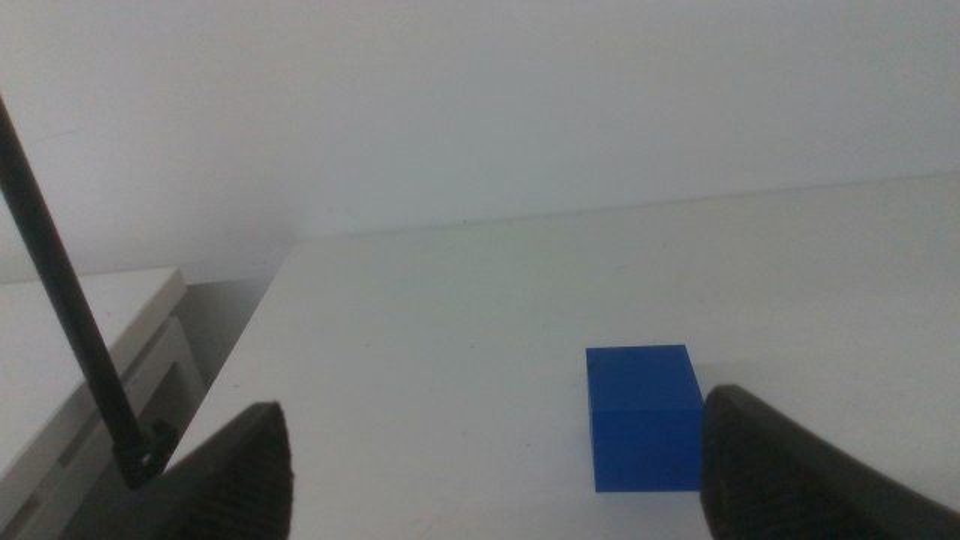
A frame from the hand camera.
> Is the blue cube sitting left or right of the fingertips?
Right.
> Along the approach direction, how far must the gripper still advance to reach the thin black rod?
Roughly 0.290 meters.
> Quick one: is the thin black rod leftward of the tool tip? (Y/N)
Y.
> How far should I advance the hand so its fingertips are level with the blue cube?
Roughly 0.158 meters.
